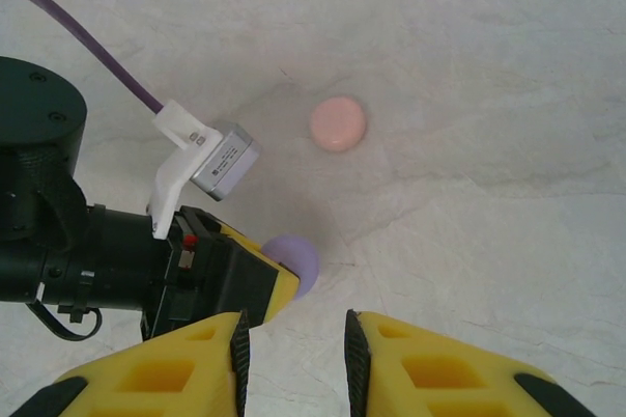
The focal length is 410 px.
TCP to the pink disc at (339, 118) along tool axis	10.7 in
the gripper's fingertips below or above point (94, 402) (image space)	Above
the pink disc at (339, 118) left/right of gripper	Right
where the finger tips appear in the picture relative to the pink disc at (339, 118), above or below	Below
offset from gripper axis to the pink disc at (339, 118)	1.6 in to the right, then 1.4 in down
